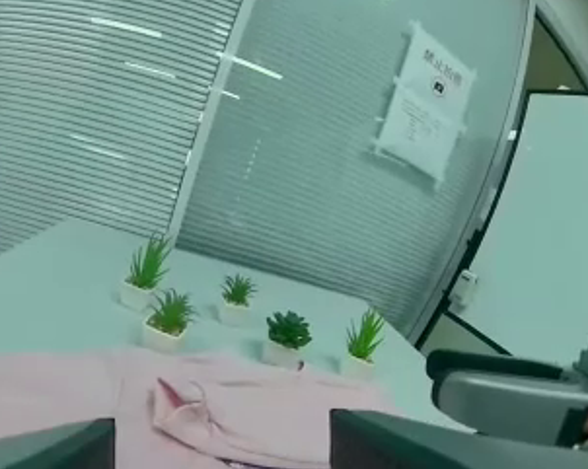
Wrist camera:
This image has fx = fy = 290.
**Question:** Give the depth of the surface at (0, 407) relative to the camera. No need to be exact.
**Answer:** approx. 15 centimetres

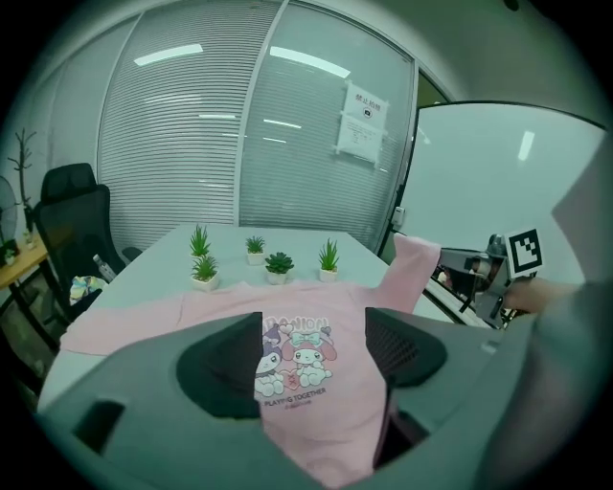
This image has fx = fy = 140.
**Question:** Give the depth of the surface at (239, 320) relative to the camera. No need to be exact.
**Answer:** approx. 7 centimetres

